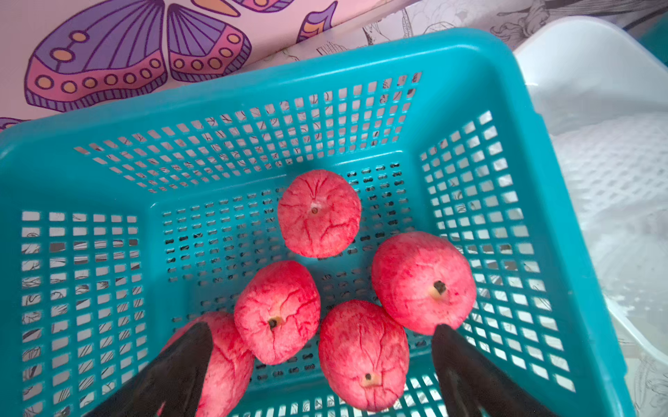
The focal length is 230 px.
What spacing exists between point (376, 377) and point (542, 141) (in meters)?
0.172

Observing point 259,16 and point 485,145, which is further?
point 259,16

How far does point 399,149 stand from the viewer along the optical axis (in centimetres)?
23.6

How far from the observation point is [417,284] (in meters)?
0.157

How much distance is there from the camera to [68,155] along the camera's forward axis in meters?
0.168

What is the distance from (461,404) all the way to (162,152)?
222 millimetres

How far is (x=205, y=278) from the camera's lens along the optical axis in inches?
9.09

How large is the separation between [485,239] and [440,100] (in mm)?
103

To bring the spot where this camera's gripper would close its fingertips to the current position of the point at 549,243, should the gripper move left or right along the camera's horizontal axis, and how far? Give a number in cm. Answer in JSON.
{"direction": "right", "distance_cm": 12.6}

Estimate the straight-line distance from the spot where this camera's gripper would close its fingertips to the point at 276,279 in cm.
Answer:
8.2

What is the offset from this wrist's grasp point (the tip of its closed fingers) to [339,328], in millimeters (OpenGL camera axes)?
(12, -34, -75)

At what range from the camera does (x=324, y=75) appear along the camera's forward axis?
147mm

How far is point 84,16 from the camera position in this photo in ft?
0.605

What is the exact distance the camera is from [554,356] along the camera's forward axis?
14.2cm

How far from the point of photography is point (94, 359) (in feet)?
0.589

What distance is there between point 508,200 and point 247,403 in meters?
0.259

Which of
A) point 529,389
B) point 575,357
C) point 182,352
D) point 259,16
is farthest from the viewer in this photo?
point 259,16

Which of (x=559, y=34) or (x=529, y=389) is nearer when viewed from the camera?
(x=529, y=389)

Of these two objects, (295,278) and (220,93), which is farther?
(295,278)

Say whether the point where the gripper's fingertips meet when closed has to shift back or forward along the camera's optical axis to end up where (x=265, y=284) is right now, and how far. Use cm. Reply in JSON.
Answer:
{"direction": "forward", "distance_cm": 7.2}

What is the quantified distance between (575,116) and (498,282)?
19.8 centimetres

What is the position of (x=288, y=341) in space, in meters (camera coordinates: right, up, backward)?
(-0.024, -0.088, -0.161)

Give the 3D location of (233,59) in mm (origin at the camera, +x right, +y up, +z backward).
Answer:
(-102, 156, -269)

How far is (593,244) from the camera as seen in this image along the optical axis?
0.154 m

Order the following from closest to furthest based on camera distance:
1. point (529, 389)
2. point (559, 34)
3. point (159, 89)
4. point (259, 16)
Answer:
point (529, 389)
point (559, 34)
point (259, 16)
point (159, 89)

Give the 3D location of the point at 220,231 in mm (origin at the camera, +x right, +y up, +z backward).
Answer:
(-103, -26, -236)

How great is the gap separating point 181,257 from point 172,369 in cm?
18.9
